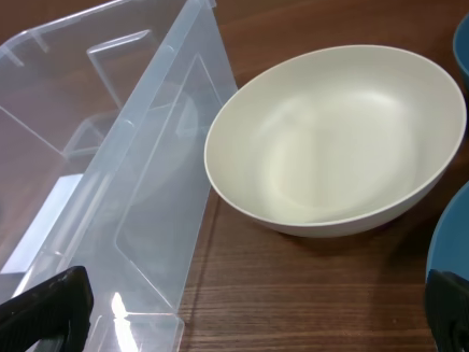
**Along the approach axis only, how far from the fingertips to the cream bowl at (340,138)?**
Roughly 22.7 cm

**The cream bowl at (340,138), relative to the gripper: left side or right side?**
Right

